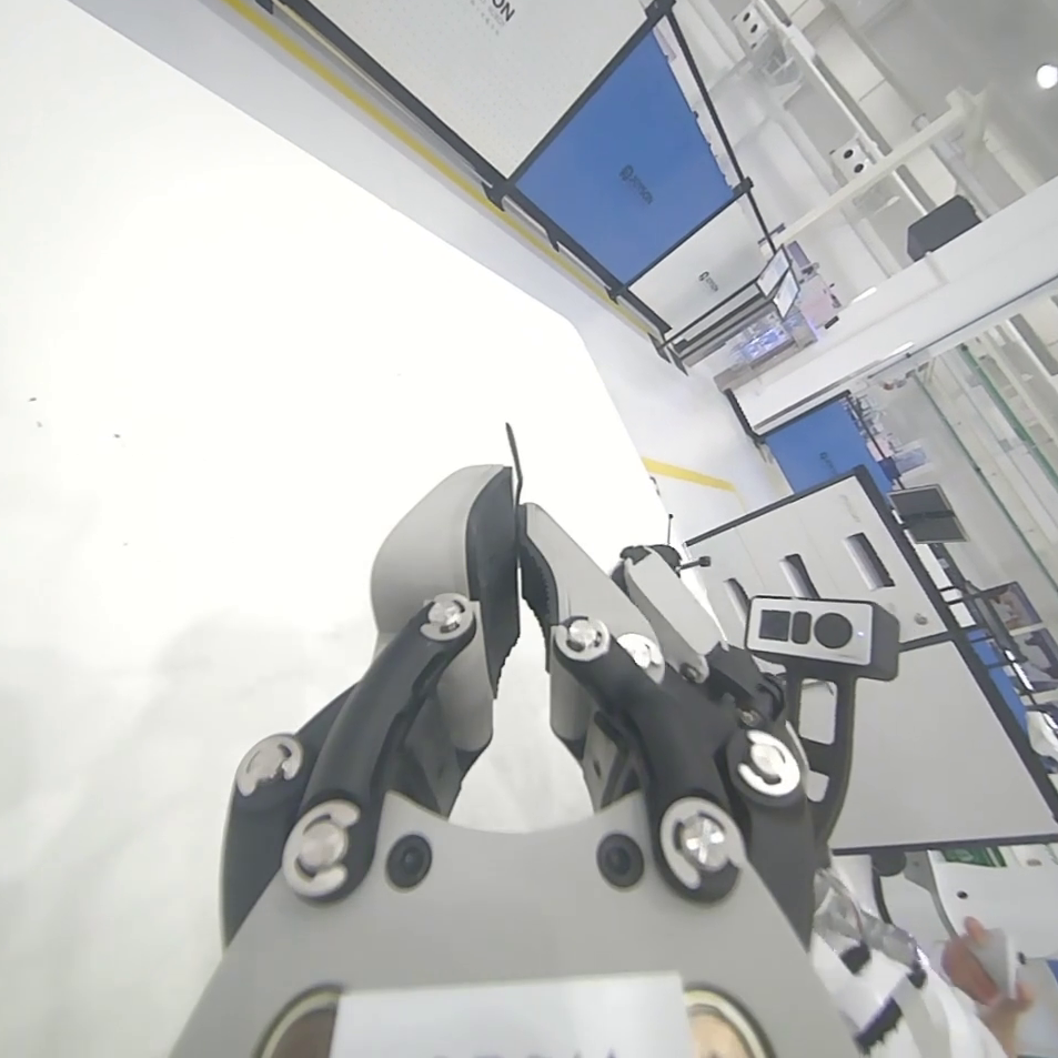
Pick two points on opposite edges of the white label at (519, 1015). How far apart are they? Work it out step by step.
True size ≈ 3.2 cm
Opposite edges: (338, 1015), (685, 1015)
Size in the image = 685 − 338 = 347 px
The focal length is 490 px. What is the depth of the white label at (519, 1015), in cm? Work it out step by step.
Depth = focal length × true size ÷ size in the image = 490 × 3.2 ÷ 347 = 4.5 cm
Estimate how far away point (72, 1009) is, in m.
0.137
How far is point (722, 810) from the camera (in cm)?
6.0
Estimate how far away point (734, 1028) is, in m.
0.045
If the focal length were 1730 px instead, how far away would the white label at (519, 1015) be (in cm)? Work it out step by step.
Depth = focal length × true size ÷ size in the image = 1730 × 3.2 ÷ 347 = 16.0 cm
